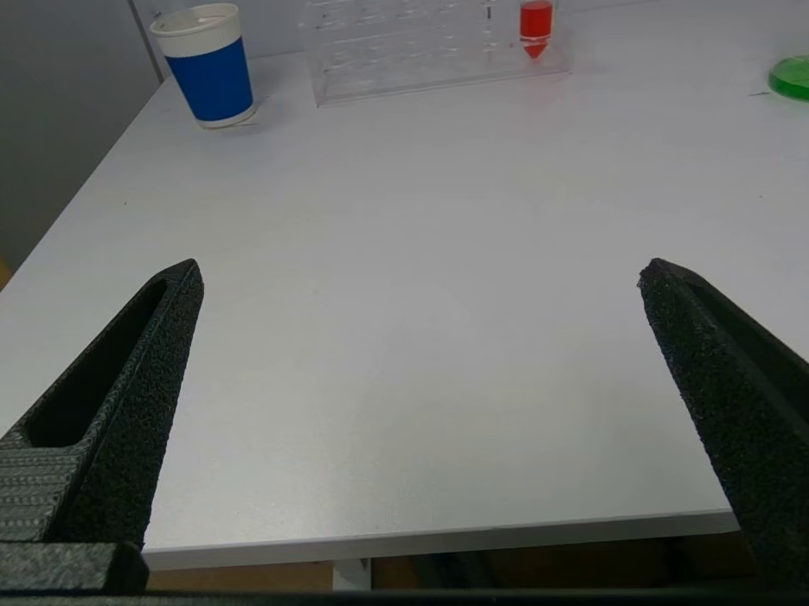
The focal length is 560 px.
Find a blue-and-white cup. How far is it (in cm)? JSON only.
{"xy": [198, 32], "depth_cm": 46.7}
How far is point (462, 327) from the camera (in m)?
0.290
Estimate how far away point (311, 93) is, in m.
0.570
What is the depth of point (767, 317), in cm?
26.7
